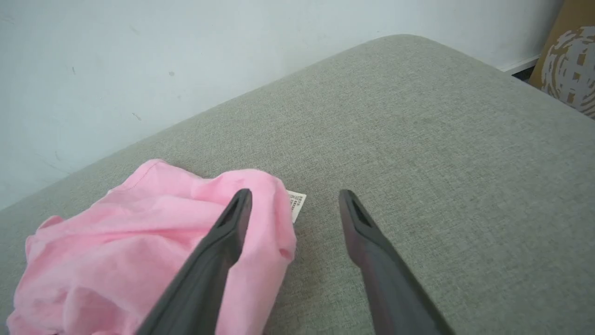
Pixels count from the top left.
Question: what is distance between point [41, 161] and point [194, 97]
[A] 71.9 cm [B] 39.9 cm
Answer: [B]

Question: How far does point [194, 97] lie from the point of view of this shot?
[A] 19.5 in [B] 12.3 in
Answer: [A]

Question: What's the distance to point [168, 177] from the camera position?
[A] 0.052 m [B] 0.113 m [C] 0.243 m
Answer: [C]

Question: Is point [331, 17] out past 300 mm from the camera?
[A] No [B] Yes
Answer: [B]

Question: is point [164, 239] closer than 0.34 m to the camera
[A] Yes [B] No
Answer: [A]

